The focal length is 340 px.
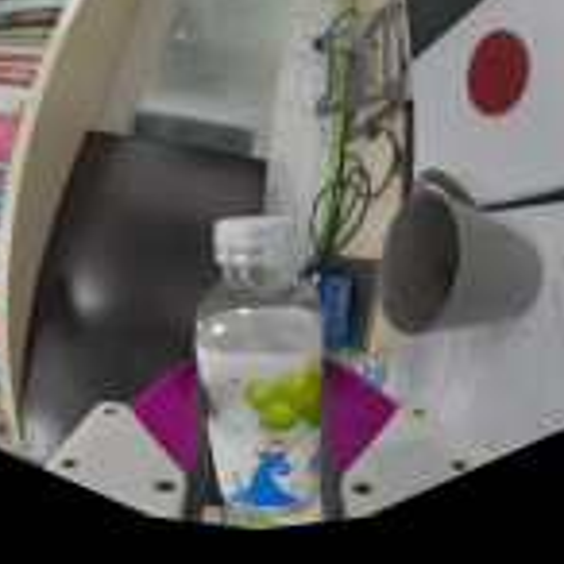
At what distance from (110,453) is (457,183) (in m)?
0.257

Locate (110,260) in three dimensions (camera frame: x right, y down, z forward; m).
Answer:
(-0.245, -0.023, 0.439)

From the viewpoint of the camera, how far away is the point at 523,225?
8.15 inches

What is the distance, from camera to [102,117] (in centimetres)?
50.9

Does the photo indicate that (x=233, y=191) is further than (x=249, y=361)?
Yes

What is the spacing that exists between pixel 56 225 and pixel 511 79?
0.591 meters

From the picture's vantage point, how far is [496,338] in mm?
226

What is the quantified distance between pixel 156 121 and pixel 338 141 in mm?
350

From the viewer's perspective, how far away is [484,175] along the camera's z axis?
0.246 meters

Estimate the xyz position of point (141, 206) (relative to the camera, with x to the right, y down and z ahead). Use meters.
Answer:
(-0.211, -0.108, 0.466)

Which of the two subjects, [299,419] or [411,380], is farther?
[411,380]

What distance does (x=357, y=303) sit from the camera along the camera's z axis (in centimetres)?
48.3

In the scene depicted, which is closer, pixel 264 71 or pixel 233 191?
pixel 233 191

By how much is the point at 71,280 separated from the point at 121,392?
0.173 m

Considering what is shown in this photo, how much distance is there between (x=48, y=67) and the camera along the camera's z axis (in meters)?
0.279

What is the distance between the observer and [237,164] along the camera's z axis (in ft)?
1.714

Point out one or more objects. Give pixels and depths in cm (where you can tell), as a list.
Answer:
- grey cup [457, 256]
- water bottle [264, 372]
- white table [233, 44]: 55.3 cm

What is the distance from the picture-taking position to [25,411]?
354 millimetres
